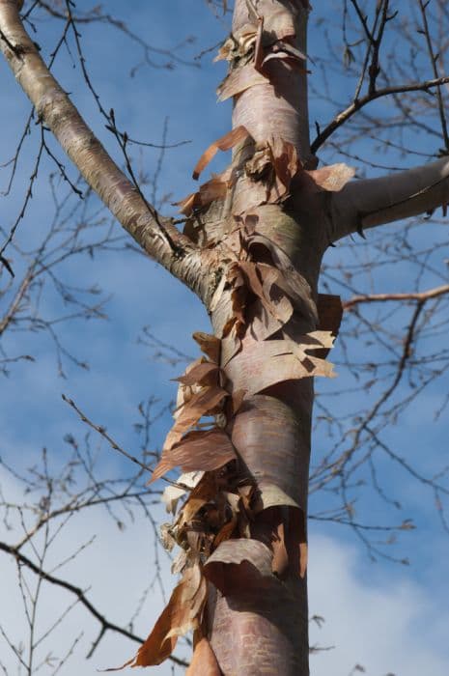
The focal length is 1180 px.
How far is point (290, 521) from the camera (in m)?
1.289
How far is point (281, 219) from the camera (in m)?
1.498
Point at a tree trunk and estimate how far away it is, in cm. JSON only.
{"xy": [283, 406], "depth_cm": 134.2}
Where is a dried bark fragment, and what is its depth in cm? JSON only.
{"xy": [278, 363], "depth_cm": 135.3}
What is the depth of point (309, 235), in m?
1.516
